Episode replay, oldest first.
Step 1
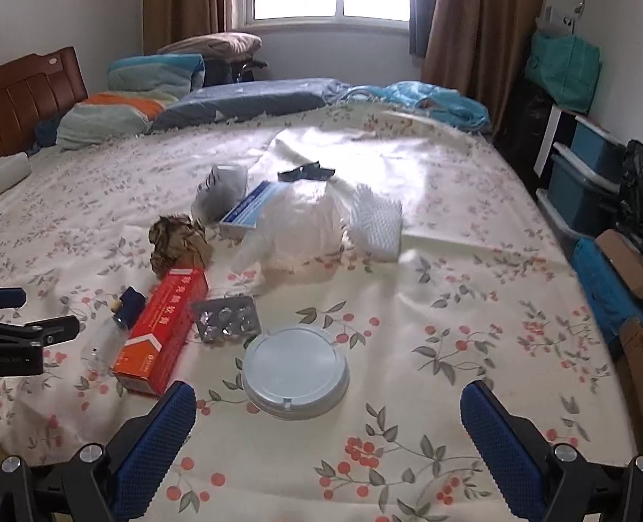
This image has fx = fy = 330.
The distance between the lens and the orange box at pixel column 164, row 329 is 261 millimetres.
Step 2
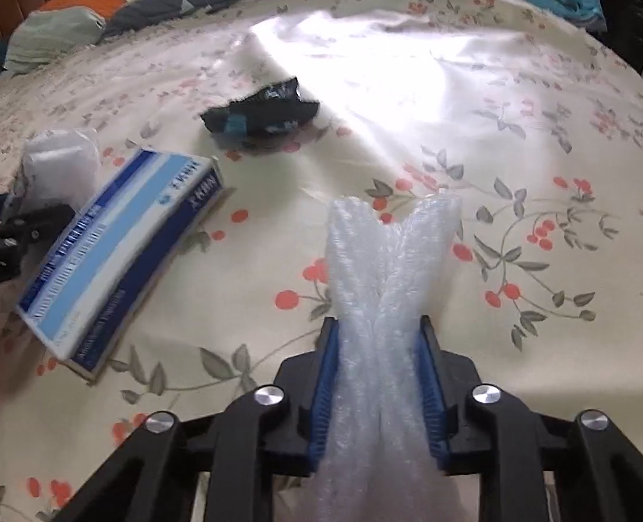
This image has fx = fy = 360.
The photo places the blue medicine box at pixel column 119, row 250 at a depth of 154 millimetres.
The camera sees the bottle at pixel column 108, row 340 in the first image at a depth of 286 millimetres.
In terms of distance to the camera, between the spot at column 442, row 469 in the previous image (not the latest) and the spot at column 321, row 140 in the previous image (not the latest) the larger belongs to the spot at column 321, row 140 in the previous image (not the latest).
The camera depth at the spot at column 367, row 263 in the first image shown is 373 millimetres.
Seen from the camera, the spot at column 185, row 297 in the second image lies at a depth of 161 millimetres.
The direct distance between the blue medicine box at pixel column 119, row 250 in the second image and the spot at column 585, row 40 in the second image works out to 595 millimetres.
